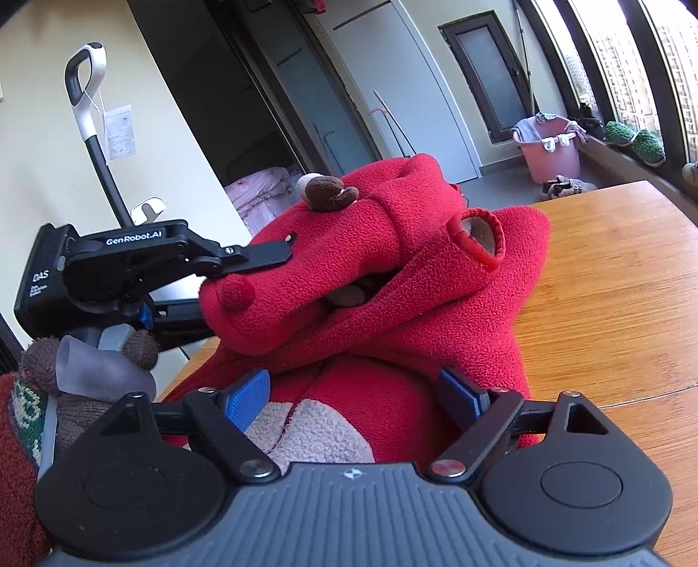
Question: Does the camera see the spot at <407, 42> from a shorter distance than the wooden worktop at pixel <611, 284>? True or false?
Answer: false

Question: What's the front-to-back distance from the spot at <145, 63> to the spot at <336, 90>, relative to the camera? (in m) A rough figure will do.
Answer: 1.5 meters

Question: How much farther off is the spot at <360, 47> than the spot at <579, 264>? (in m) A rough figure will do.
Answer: 1.7 meters

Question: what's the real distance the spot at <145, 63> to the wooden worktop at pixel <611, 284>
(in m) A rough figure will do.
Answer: 1.2 meters

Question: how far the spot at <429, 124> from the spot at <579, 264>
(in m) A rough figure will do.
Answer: 2.3 meters

